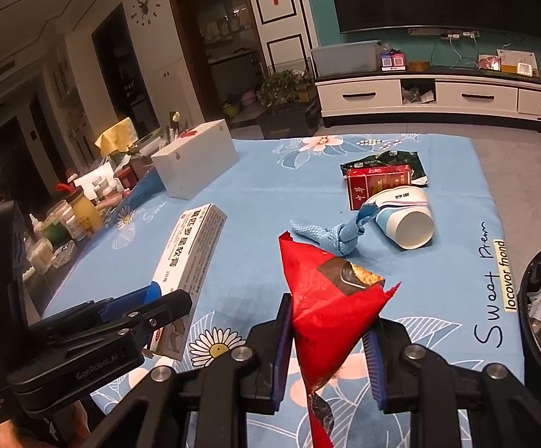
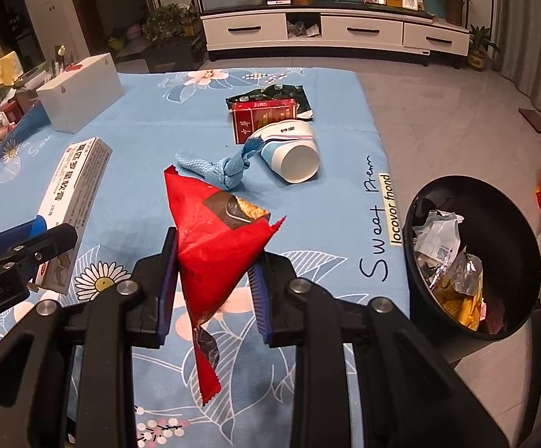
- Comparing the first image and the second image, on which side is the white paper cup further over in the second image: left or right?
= left
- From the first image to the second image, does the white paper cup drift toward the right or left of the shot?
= left
